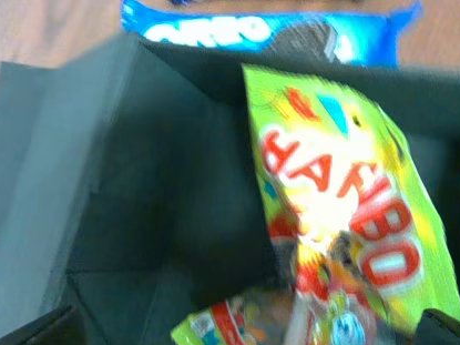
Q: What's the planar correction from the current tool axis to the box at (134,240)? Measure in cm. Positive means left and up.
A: (6.2, -3.7)
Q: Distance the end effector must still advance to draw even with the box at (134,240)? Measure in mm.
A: 102
